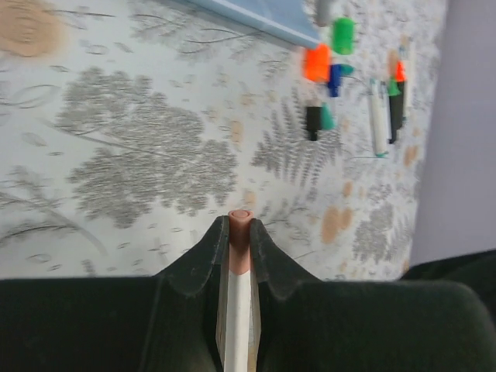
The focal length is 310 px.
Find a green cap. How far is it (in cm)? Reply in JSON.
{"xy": [343, 29], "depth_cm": 31.3}
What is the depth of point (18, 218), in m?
0.14
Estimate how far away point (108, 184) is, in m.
0.17
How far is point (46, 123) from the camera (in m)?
0.15
